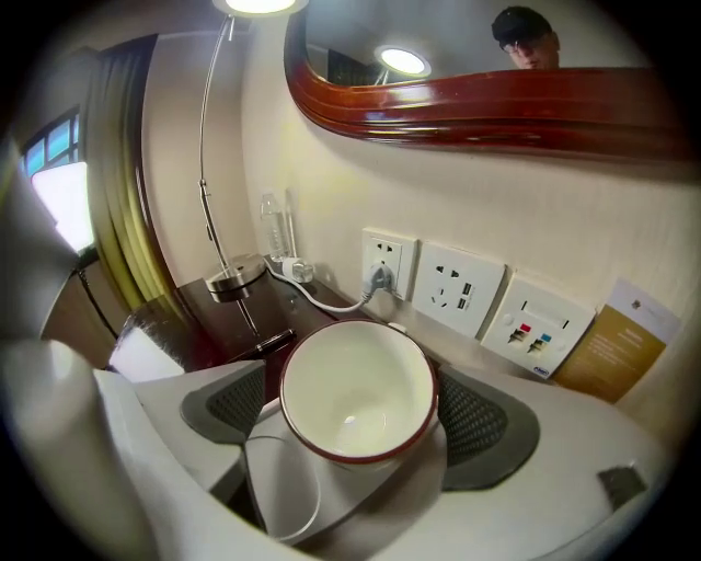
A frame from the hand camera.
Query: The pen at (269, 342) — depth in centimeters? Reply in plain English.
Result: It's roughly 22.0 cm from the lens.
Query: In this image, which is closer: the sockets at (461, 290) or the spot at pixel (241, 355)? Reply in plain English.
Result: It's the sockets at (461, 290).
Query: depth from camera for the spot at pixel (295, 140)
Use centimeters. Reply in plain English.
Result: Maybe 30.6 cm.
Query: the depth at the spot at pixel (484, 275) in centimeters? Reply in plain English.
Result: Roughly 13.4 cm.
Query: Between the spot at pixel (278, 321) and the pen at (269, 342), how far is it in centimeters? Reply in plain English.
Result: 5.1 cm or so.
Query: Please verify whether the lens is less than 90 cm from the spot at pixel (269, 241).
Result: yes
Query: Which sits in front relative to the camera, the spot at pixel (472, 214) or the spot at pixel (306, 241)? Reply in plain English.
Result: Looks like the spot at pixel (472, 214).
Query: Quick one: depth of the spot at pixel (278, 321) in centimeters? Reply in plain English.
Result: I'd say 26.7 cm.
